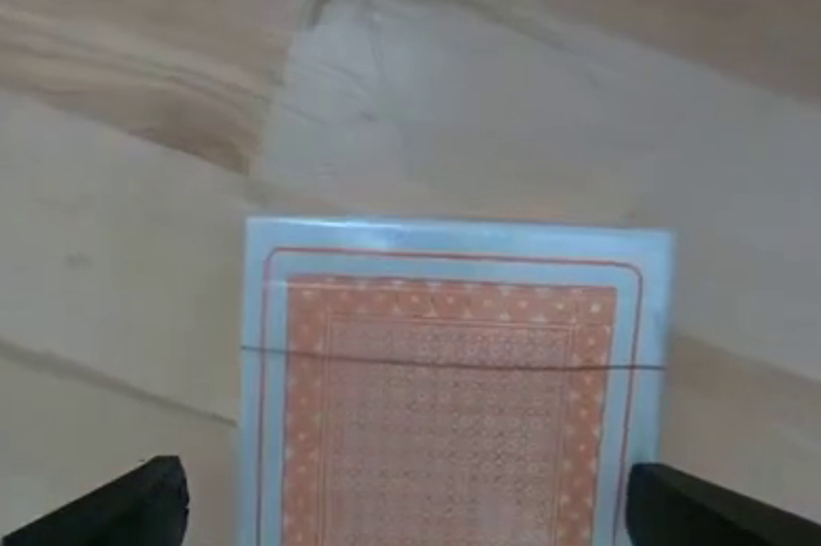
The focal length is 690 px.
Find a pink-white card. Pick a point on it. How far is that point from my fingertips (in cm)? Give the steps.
Where the fingertips would meet: pixel (413, 489), depth ≈ 10.9 cm
Pink-white card: pixel (456, 339), depth ≈ 10.9 cm
Ahead = object depth - fingertip depth = 10.9 - 10.9 = 0.0 cm
Right of the fingertips ≈ 0.7 cm
Down from the fingertips ≈ -2.4 cm
Distance = √(ahead² + right² + down²) = √(0.0² + 0.7² + (-2.4)²) = 2.5 cm
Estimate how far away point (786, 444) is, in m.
0.117
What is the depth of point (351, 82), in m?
0.111
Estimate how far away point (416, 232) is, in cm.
11.1
